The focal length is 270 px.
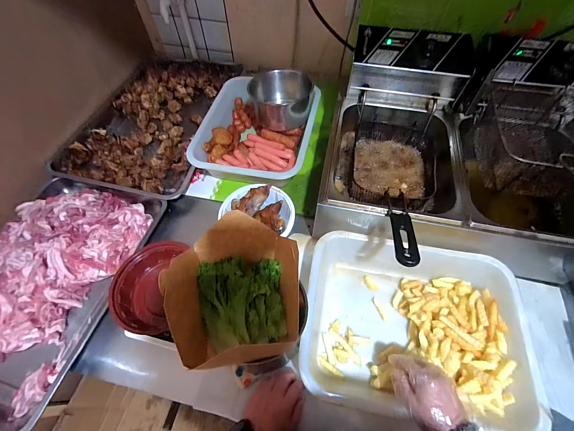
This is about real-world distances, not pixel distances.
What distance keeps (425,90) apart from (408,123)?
0.260 feet

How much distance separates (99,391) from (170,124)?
1.00 metres

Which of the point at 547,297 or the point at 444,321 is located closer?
the point at 444,321

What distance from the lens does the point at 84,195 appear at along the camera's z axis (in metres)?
0.63

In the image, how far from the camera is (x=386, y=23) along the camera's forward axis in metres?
0.71

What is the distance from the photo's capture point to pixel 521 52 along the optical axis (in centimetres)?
59.3

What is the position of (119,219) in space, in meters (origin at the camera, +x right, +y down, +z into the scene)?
(-0.394, 0.009, 0.639)

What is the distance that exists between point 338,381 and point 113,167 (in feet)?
2.45

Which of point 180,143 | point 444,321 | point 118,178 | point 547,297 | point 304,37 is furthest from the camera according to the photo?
point 304,37

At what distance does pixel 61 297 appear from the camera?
55.6 centimetres

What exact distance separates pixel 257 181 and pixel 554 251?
2.353ft

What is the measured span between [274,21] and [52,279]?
37.08 inches

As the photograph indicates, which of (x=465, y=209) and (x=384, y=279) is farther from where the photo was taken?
(x=384, y=279)

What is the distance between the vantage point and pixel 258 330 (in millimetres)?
413

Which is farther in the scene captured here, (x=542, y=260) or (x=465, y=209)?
(x=542, y=260)

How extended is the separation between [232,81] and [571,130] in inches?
34.56

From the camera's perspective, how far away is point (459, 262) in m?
0.56

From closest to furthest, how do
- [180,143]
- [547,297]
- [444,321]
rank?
[444,321]
[547,297]
[180,143]

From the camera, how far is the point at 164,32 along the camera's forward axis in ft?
3.21

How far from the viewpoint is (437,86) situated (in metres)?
0.64

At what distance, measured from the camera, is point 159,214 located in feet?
2.17

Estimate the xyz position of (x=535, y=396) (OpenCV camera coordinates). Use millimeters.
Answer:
(383, 280, 420)

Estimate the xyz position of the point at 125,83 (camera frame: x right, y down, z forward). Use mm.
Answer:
(-530, -431, 892)
